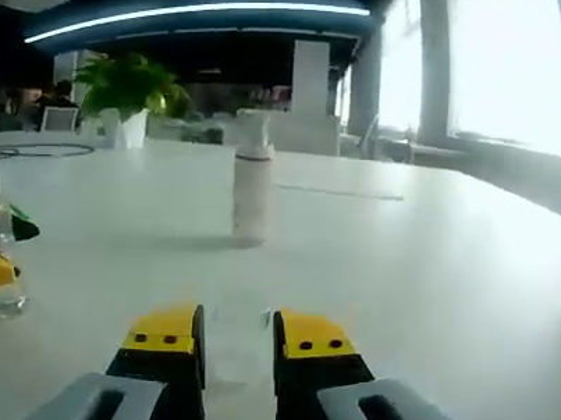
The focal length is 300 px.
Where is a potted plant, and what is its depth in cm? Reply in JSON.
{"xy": [130, 86], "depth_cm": 79.8}
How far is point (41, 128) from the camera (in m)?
2.559
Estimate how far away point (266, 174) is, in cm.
26.1
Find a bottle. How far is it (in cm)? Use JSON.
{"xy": [254, 170], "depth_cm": 25.7}
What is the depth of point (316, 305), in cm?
18.1
